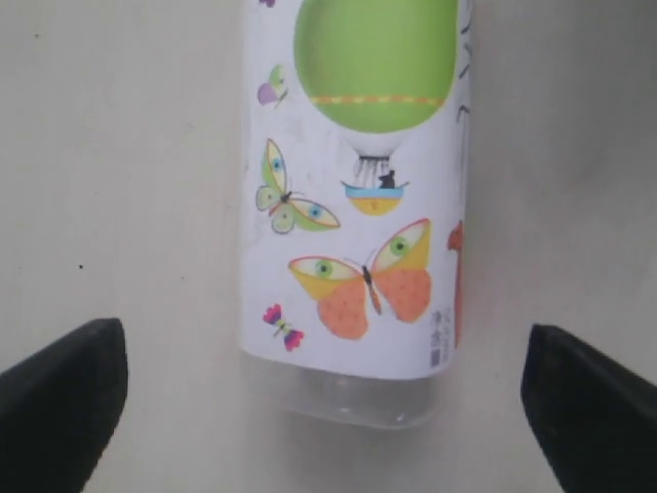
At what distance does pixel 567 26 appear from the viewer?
0.16 meters

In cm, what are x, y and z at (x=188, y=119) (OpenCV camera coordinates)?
(-5.8, -4.3, 21.2)

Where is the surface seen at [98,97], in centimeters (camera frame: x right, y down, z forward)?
(-10.2, -5.7, 22.8)

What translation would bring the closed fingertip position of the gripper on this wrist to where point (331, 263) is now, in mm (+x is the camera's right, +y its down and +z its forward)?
(-1, -22, 7)

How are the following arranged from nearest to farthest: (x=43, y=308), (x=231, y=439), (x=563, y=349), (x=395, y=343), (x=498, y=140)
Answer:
1. (x=563, y=349)
2. (x=395, y=343)
3. (x=498, y=140)
4. (x=231, y=439)
5. (x=43, y=308)

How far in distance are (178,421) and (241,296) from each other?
4.39 inches

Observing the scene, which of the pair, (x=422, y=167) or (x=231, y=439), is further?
(x=231, y=439)

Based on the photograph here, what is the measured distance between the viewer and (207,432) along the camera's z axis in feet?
0.71

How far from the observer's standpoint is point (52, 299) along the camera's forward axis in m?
0.24

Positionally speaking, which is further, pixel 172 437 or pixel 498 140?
pixel 172 437

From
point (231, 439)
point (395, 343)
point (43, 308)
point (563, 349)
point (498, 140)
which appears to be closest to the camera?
point (563, 349)

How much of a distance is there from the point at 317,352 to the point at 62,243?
169 mm

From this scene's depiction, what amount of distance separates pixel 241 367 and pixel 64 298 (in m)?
0.10

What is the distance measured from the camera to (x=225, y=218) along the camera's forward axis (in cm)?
20.8

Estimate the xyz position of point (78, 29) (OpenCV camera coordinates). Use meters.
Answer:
(-0.112, -0.087, 0.229)

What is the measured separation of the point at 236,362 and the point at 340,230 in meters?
0.11

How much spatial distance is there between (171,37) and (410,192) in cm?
14.2

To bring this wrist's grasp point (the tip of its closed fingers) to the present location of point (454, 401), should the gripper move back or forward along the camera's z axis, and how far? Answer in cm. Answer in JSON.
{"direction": "forward", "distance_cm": 5.9}

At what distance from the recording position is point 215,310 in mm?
213

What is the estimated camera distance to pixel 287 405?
0.666 ft

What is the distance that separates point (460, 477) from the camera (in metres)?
0.18

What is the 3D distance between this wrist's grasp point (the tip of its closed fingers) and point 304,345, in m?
0.01

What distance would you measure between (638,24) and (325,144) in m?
0.11

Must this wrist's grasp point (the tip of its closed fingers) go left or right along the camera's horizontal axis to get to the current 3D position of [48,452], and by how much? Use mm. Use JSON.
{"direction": "left", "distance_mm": 51}

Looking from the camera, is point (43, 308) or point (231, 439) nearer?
point (231, 439)

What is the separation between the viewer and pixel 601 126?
6.23 inches

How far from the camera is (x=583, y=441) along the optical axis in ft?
0.32
